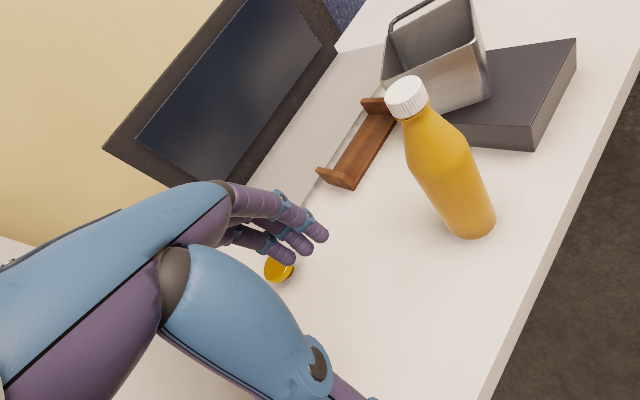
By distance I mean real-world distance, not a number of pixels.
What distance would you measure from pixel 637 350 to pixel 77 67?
1.632m

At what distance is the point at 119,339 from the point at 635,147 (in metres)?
1.403

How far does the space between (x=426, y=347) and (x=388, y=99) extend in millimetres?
268

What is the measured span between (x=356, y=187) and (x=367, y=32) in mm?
546

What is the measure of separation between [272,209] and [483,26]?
591 mm

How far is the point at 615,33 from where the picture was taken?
0.371m

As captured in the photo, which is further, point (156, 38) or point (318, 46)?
point (156, 38)

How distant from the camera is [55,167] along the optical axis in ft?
2.587

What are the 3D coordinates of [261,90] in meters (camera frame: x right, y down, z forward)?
(-0.143, -0.268, 0.696)

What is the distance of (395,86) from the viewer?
0.735 ft

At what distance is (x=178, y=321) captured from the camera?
7.6 centimetres

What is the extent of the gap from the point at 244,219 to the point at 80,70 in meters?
0.919

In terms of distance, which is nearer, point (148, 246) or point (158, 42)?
point (148, 246)

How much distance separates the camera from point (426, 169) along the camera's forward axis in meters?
0.253

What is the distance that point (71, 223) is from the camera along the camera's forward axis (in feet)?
2.754

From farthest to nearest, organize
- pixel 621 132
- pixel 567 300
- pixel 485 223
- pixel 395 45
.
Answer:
1. pixel 621 132
2. pixel 567 300
3. pixel 395 45
4. pixel 485 223

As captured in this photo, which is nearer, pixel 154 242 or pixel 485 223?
pixel 154 242

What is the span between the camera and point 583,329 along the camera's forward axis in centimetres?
79.0

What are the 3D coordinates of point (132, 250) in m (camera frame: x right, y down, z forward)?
(-0.047, 0.013, 0.072)

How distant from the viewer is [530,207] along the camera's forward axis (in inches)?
12.81

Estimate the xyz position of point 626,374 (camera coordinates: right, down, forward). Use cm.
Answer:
(76.2, 43.4, 70.5)

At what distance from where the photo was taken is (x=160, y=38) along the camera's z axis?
34.01 inches

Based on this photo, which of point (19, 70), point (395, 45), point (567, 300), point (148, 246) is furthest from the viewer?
point (567, 300)
